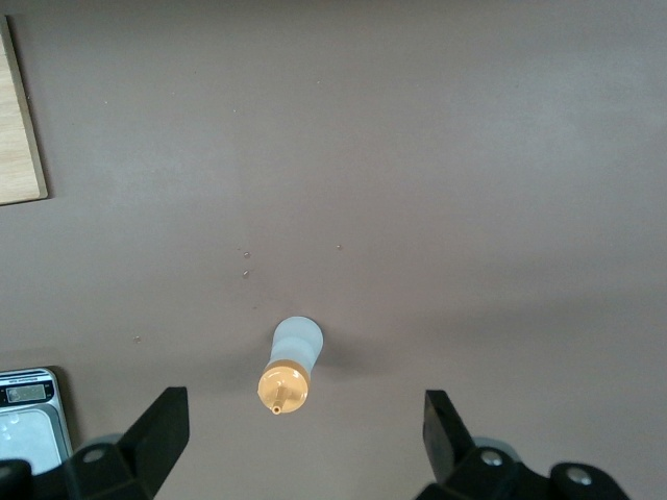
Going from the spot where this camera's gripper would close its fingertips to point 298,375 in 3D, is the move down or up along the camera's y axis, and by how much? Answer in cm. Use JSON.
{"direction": "down", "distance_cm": 6.7}

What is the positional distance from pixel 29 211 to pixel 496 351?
0.695m

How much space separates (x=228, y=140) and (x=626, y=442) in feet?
2.369

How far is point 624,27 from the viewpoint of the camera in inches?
20.42

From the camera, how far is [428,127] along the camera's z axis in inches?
21.26

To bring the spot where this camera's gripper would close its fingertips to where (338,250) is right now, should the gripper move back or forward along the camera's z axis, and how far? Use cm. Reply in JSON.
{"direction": "forward", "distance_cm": 40.0}

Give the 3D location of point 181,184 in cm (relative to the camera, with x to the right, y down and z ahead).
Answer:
(-21.4, -9.3, 55.7)

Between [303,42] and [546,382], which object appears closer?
[303,42]

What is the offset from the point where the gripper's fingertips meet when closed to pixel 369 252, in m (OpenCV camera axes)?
(0.057, -0.058, 0.400)

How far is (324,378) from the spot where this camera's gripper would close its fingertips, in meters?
0.443

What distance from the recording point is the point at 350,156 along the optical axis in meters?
0.547

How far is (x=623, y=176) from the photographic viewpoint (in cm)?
54.2

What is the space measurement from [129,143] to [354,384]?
466 mm

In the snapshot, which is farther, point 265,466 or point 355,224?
point 265,466

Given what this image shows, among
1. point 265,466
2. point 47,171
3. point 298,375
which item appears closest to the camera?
point 298,375

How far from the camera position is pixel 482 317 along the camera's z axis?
57.1 centimetres

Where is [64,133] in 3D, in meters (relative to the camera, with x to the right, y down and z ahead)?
(-0.376, -0.163, 0.552)

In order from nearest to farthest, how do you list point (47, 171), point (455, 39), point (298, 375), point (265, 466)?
point (298, 375) < point (455, 39) < point (47, 171) < point (265, 466)

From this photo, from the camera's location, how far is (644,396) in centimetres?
58.1

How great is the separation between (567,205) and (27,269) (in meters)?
0.770

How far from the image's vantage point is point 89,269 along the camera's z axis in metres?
0.576

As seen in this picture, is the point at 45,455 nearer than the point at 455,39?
No

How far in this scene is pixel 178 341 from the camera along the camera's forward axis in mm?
587

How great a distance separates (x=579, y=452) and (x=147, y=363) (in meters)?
0.655

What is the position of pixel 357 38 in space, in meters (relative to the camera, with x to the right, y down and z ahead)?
(0.029, -0.281, 0.527)

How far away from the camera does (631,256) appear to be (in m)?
0.556

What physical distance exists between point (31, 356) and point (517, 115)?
2.547 feet
